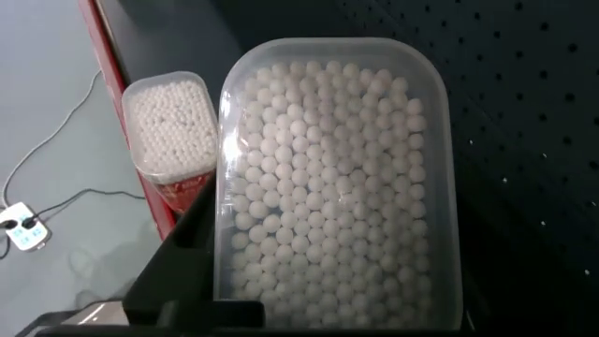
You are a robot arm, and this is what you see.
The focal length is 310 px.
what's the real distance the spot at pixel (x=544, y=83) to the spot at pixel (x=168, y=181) 29.6 cm
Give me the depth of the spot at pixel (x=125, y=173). 125.0 cm
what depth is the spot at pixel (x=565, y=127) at 24.3 cm
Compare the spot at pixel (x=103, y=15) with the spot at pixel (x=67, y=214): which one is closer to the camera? The spot at pixel (x=103, y=15)
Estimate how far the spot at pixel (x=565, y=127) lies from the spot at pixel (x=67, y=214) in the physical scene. 146.5 cm
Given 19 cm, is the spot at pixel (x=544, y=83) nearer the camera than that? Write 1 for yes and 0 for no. 0
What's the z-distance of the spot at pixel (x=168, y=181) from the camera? 19.9 cm
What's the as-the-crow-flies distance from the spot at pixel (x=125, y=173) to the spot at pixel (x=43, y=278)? 45.1 cm
